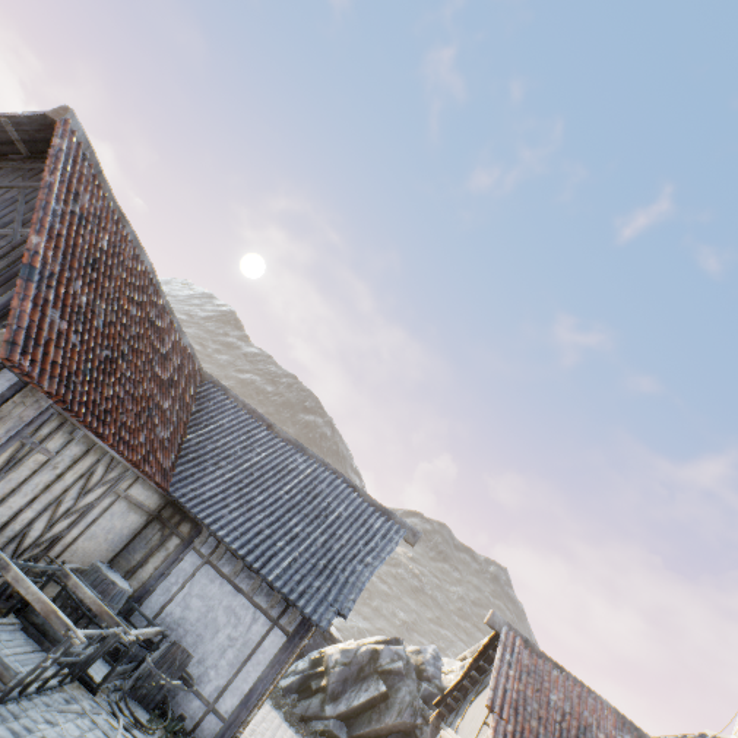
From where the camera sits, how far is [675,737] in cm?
1651

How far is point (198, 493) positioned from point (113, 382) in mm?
3395

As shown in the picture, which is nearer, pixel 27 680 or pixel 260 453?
pixel 27 680

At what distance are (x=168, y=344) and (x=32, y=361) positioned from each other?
18.0ft

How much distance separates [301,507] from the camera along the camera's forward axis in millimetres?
10860

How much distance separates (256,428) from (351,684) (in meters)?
11.2

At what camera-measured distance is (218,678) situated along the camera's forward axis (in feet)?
28.6

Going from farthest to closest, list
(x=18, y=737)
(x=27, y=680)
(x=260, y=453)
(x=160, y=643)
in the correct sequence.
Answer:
(x=260, y=453)
(x=160, y=643)
(x=27, y=680)
(x=18, y=737)

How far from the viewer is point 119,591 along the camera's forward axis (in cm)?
834

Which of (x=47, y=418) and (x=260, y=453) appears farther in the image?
(x=260, y=453)

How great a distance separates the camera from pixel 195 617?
30.2 feet

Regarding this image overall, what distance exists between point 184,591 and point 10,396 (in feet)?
18.8

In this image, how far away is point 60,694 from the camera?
21.4 feet

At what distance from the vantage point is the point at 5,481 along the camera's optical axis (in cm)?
602

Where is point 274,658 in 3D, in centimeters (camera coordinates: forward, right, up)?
(892, -187, -573)

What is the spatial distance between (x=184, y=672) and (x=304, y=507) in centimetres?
396

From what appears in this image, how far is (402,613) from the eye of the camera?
2769 inches

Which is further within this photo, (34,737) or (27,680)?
(27,680)

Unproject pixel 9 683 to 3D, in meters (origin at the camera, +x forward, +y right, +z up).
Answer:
(5.34, -4.30, -3.78)

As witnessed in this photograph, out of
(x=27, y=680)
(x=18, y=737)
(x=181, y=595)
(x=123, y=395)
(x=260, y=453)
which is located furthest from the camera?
(x=260, y=453)

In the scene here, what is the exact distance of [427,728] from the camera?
15.4 m

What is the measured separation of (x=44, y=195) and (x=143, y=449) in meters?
4.37

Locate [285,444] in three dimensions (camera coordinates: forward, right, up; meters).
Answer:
(12.64, -2.28, -2.12)
